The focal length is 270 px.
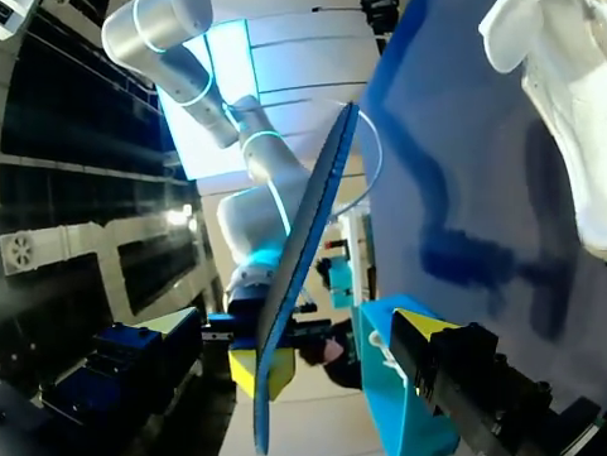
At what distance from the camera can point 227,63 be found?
1332 mm

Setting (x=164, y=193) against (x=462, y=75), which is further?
(x=164, y=193)

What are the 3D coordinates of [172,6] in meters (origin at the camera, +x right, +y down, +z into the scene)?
(-0.188, -0.314, 0.248)

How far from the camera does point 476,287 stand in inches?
14.35

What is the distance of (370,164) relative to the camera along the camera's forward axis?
89.3 centimetres

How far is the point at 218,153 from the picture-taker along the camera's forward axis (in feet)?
5.769

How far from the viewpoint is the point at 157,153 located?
4.865 meters

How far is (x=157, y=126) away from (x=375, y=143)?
18.406ft

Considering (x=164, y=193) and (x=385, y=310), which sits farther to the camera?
(x=164, y=193)

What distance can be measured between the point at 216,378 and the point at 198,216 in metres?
3.838

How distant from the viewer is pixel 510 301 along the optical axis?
0.275 metres

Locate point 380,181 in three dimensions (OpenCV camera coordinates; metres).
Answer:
(0.247, -0.147, 0.820)

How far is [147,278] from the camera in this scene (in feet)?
14.368

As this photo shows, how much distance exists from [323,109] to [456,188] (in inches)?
76.35

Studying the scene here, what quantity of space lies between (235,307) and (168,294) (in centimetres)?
553.3

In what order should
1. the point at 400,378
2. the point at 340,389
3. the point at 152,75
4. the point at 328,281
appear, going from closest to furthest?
the point at 152,75 < the point at 400,378 < the point at 328,281 < the point at 340,389

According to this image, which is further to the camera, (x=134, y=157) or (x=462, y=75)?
(x=134, y=157)

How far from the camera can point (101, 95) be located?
3272mm

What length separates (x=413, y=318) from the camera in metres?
0.090

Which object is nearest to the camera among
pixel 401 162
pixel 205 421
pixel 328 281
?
pixel 401 162

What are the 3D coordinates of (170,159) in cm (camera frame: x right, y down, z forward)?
(-293.2, -148.0, 525.5)

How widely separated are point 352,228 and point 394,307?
1.216 m

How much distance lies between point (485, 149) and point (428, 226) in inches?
9.99
